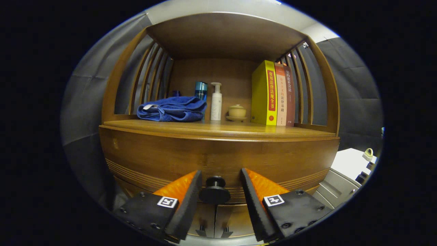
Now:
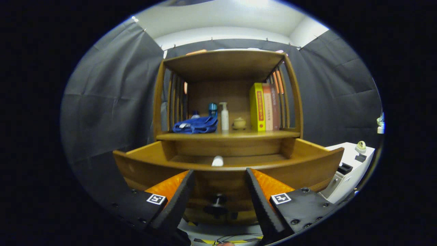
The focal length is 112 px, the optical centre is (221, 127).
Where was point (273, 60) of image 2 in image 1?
[292, 39]
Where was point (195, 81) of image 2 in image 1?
[182, 56]
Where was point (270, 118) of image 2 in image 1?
[283, 109]
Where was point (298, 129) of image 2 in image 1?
[331, 128]
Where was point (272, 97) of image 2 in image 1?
[287, 82]
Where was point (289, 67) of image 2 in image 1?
[316, 48]
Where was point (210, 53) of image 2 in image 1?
[209, 15]
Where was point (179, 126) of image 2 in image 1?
[143, 108]
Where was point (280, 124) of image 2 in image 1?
[297, 119]
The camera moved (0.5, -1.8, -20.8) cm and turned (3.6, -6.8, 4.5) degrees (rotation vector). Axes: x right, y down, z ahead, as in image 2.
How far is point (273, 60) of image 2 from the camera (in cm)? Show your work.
Same point in image 1: (292, 39)
Lens distortion: too large to triangulate
Depth ≈ 42.3 cm
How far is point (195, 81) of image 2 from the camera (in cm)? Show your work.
Same point in image 1: (182, 56)
Lens distortion: too large to triangulate
Depth ≈ 70.3 cm
